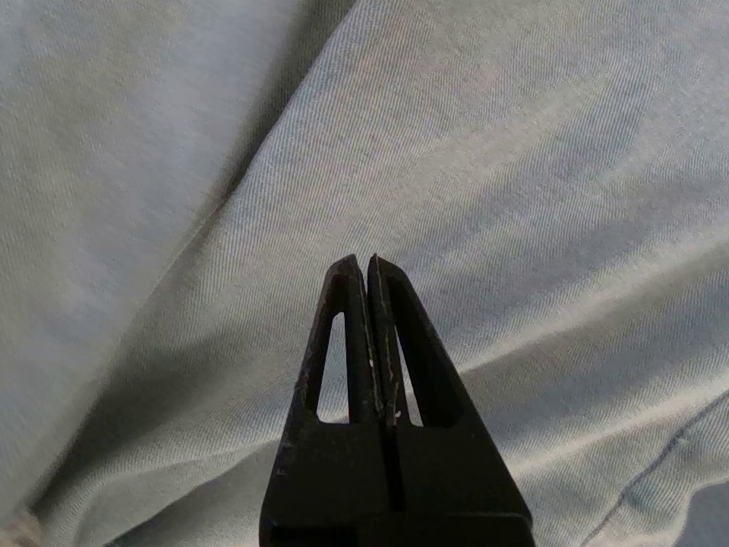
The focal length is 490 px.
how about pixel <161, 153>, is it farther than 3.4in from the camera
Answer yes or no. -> Yes.
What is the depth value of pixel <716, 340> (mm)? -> 188
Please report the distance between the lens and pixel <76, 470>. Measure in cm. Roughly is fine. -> 16
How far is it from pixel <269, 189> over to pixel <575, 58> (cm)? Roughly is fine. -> 12
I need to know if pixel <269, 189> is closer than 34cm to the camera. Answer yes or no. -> Yes.
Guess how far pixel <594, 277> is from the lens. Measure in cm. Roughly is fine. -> 19
